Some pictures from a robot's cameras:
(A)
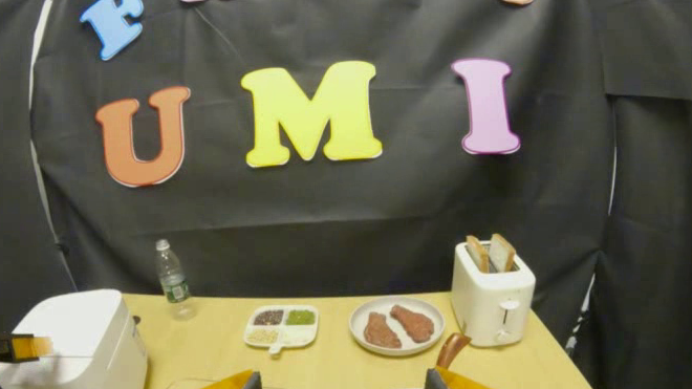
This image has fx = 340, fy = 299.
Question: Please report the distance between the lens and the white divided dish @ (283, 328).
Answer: 0.661 meters

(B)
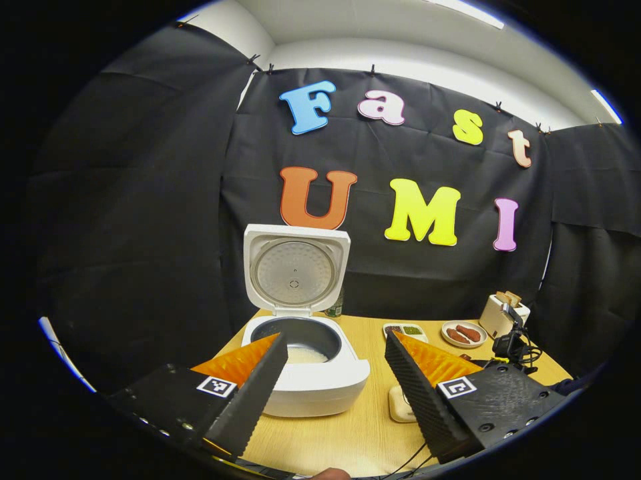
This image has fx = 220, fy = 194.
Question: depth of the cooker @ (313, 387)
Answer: 0.228 meters

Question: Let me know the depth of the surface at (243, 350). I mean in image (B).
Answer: 0.110 meters

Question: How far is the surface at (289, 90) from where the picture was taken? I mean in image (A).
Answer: 0.880 meters

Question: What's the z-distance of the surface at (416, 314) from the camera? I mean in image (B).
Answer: 0.818 meters

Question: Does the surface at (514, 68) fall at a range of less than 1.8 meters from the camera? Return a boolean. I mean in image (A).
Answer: true

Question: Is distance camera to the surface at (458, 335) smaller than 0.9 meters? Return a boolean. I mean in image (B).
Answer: true

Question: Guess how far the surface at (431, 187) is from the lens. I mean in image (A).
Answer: 0.886 meters

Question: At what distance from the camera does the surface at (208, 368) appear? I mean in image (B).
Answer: 0.082 meters

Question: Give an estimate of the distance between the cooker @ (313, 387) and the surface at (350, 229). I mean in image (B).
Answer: 0.672 meters

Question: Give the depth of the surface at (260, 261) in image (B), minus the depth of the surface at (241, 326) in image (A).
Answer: -0.254 meters

